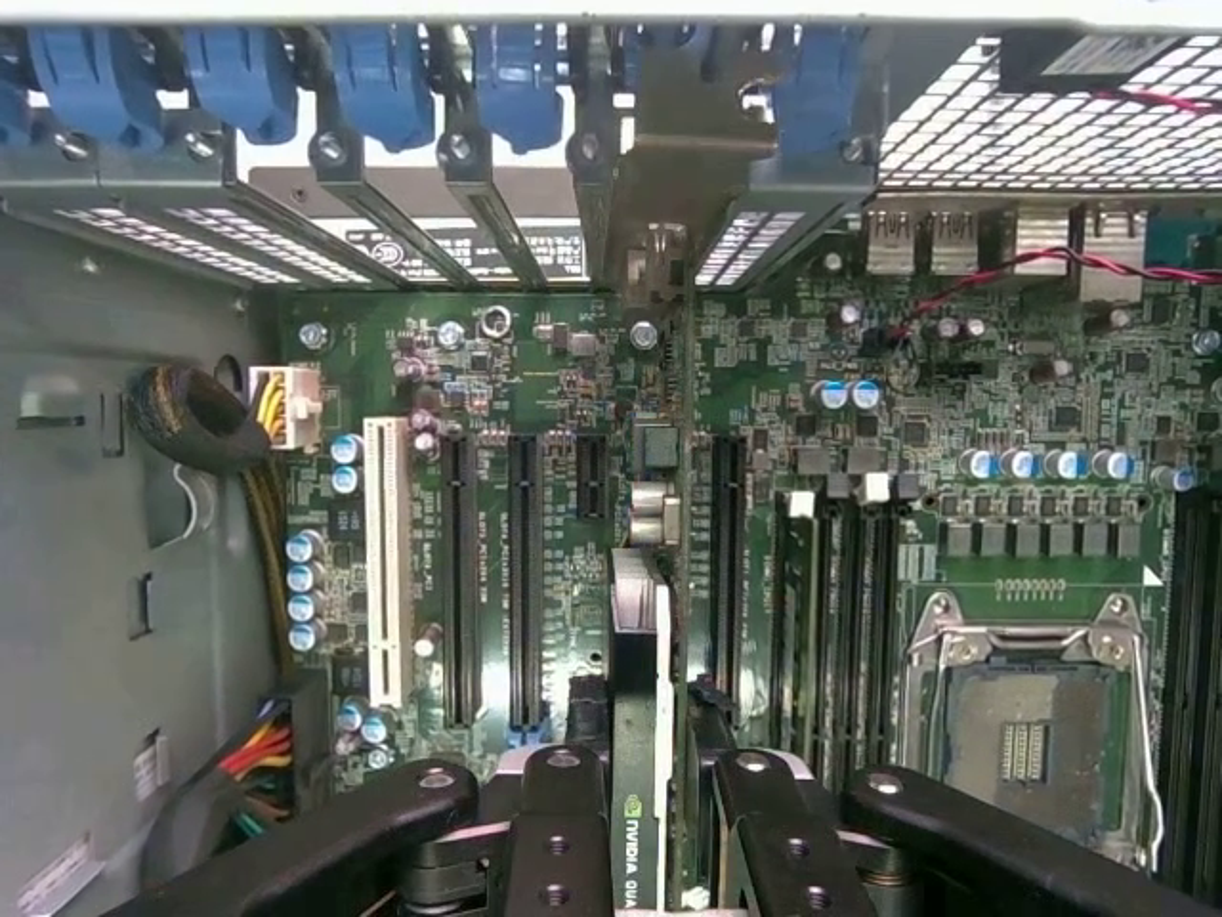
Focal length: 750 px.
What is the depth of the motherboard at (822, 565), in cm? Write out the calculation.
Actual size ≈ 26.9 cm
Endpoints: (298, 552), (1172, 575)
Size in pixels = sqrt((1172 - 298)^2 + (575 - 552)^2) = 874 px
Distance = focal length * actual size / size in pixels = 750 * 26.9 / 874 = 23.1 cm
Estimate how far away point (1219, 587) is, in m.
0.23
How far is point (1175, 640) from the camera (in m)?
0.23
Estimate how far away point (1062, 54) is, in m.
0.09
